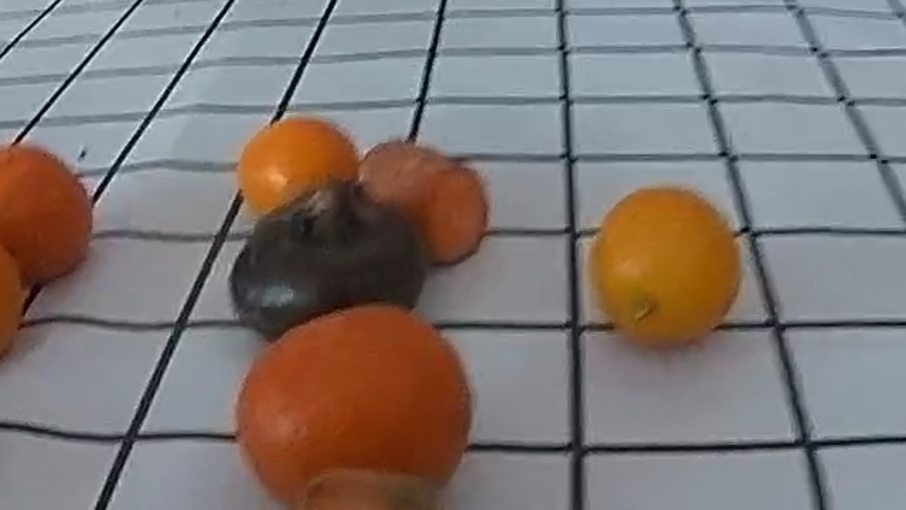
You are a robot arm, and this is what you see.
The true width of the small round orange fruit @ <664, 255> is 3.2 cm.
